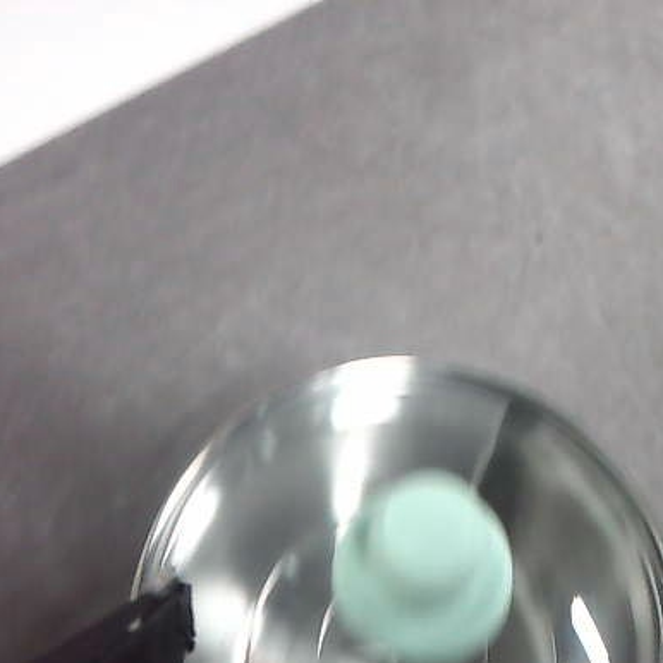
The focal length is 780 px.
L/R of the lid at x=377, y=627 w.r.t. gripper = left
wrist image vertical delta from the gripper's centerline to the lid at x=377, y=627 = 0.053 m down
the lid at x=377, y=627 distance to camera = 0.204 m
